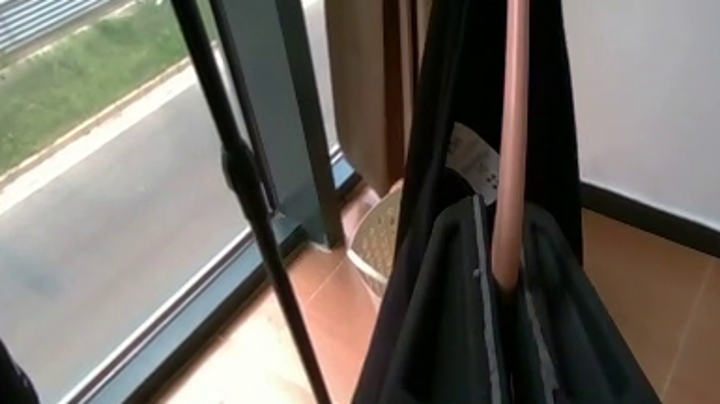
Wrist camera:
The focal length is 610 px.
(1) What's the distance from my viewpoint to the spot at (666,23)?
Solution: about 1.163 meters
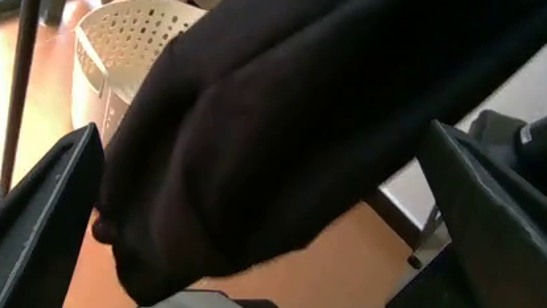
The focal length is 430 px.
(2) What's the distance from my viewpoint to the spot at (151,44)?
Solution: about 1.145 meters
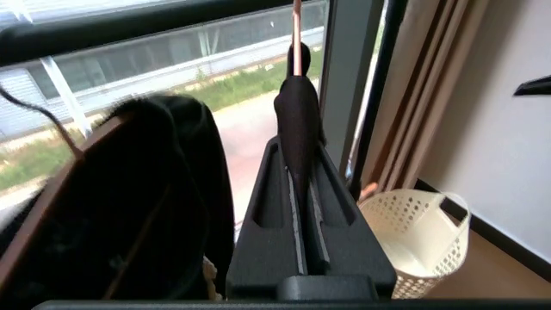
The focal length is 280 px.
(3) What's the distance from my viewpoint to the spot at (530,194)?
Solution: about 1.096 meters
